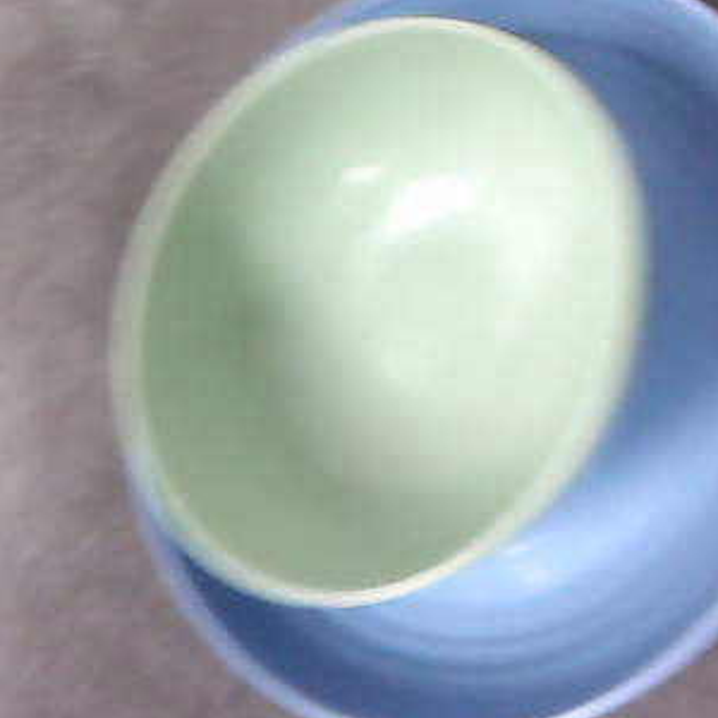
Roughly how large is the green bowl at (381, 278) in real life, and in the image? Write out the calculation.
Actual size ~ 13.5 cm
Opposite edges: (378, 22), (378, 599)
Apparent size = 599 - 22 = 577 px
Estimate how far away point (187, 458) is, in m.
0.279
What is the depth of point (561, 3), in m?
0.292
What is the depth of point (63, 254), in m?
0.389
